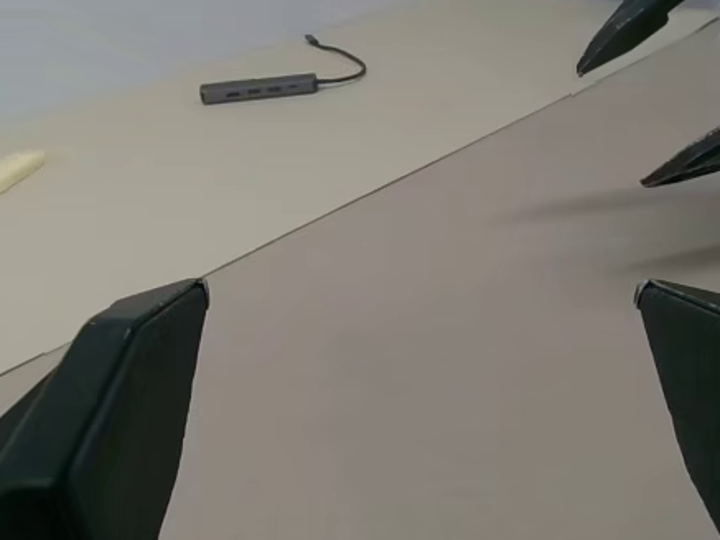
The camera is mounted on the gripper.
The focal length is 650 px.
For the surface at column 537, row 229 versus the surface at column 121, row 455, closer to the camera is the surface at column 121, row 455.
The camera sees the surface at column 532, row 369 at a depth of 283 mm.
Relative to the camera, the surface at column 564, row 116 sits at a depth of 545 mm.
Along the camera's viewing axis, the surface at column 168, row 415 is 83 mm out.
